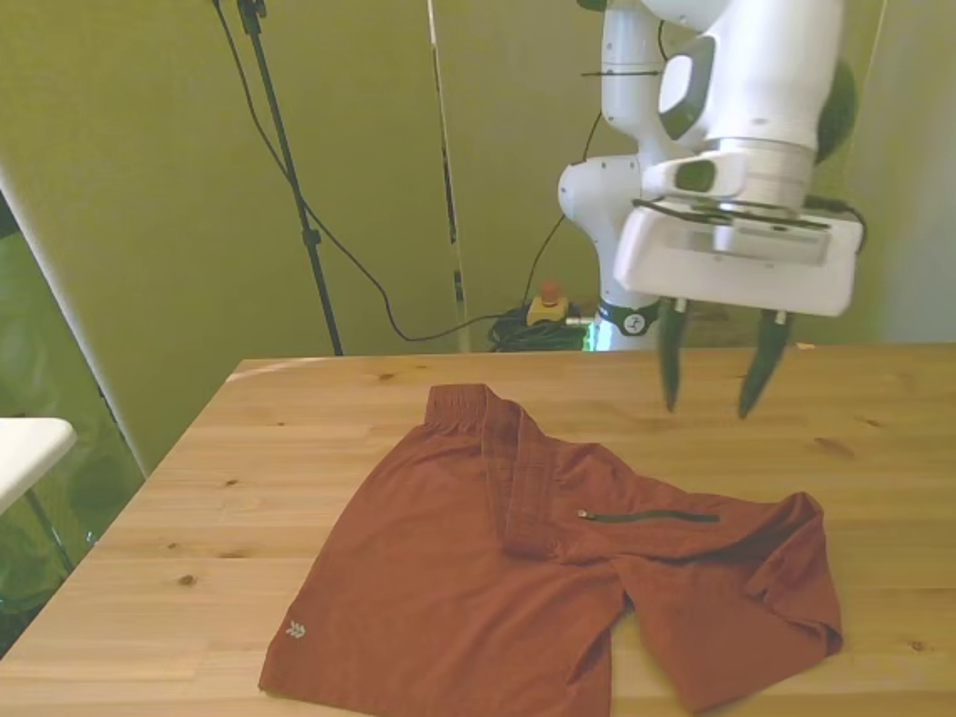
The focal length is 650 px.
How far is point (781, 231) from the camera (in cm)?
52.9
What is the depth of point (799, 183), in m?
0.504
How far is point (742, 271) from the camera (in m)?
0.535
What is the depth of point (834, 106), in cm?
56.8
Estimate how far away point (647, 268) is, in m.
0.528
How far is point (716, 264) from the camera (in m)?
0.532
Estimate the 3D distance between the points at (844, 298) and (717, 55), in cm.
22.1
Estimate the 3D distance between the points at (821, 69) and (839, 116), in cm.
10.6
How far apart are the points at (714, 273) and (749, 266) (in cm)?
3.0
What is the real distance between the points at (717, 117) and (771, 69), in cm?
4.9
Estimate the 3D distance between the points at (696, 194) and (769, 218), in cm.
6.5
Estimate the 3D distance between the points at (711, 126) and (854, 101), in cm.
16.7
